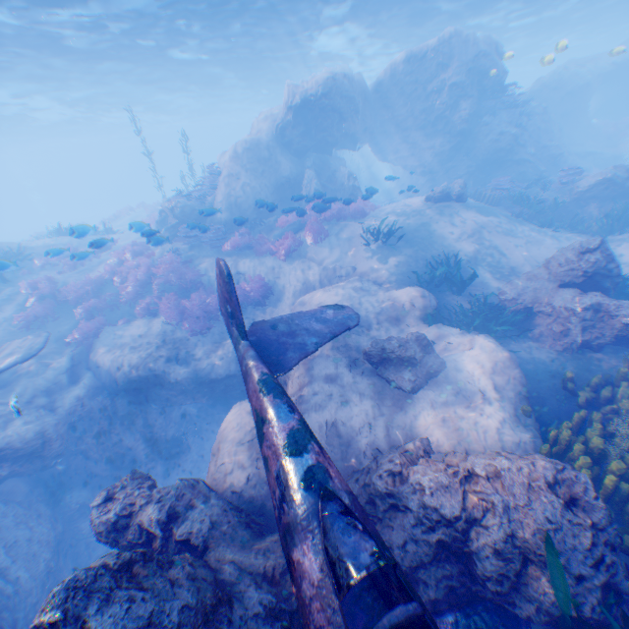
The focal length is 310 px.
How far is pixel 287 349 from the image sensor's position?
6082 millimetres

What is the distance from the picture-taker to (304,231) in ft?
51.0

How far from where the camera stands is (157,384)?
11.4m

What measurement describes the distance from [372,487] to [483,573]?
1504mm

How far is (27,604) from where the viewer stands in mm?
7488

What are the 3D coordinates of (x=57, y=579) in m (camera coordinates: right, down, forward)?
(-7.19, 7.41, 8.80)

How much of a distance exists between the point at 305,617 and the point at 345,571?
82 centimetres

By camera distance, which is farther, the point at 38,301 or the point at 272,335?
the point at 38,301

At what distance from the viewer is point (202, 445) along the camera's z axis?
1534cm

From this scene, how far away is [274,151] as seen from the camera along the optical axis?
17984 millimetres

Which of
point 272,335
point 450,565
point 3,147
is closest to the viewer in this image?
point 450,565

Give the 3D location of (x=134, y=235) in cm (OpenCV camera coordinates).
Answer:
(-1210, -531, 2111)

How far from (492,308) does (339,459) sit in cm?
703

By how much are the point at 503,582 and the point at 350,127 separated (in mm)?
20472

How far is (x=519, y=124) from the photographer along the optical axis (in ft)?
60.4

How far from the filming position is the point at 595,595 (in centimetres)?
333

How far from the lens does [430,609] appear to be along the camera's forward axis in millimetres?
3889

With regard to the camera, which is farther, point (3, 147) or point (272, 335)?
point (3, 147)

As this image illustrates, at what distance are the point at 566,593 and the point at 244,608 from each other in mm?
3413

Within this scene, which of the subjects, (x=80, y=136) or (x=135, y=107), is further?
(x=80, y=136)

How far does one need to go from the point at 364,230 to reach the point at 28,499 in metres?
15.3

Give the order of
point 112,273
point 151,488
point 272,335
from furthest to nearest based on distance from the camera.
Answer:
point 112,273
point 272,335
point 151,488

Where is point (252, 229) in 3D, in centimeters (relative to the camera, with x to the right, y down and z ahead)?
(-329, -448, 1658)
